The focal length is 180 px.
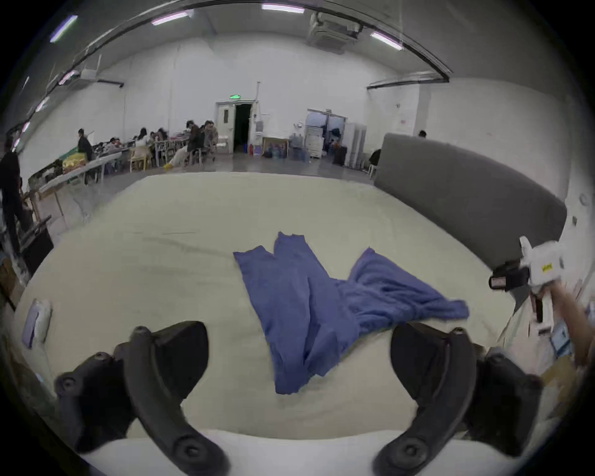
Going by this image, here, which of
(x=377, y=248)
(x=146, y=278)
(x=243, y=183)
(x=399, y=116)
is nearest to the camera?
(x=146, y=278)

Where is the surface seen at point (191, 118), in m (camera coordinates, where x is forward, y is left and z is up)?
(4.820, 3.995, 4.524)

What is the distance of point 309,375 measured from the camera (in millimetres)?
206

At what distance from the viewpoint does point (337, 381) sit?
20.5 cm

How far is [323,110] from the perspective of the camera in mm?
5750

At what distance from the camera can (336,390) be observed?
193 mm

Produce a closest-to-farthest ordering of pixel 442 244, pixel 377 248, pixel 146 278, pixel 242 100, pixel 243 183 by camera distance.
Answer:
pixel 146 278 → pixel 377 248 → pixel 442 244 → pixel 243 183 → pixel 242 100

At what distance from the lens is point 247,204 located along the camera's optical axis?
708 millimetres

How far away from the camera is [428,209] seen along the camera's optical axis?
3.088ft

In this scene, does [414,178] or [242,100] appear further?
[242,100]

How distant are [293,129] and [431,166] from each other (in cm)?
642.9

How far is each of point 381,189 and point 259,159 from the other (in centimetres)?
499.0

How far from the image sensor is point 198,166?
150.38 inches

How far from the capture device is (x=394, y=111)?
5.975 metres

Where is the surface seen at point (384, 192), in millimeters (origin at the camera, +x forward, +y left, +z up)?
(1308, -709, 375)

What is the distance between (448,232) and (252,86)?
7.246 m

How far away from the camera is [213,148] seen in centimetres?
452.2

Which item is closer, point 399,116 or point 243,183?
point 243,183

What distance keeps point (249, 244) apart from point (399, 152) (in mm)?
1331

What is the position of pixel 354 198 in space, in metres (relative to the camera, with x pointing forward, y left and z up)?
(0.998, -0.341, 0.237)

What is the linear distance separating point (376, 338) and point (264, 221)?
488 mm

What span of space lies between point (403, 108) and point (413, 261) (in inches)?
349.50

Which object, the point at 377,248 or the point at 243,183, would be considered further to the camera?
the point at 243,183
